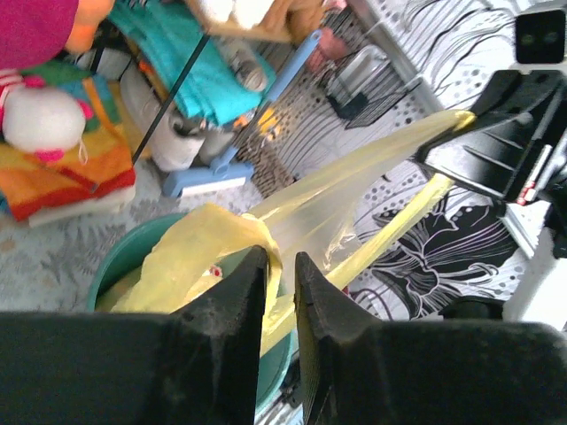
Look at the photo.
- Tell me the distance from the viewpoint to the point at 505,127. Give it in cm.
= 22.9
- The point at 382,270 and the point at 350,97: which is further from the camera?
= point at 382,270
- Please tell me the depth of the point at 285,163 as seen from the camera. Give it in cm.
= 109.2
- does the camera sit more than 200 cm from the point at 129,114
= no
- How far from the camera would you say the point at 432,243 is? Give it in cm.
= 85.5
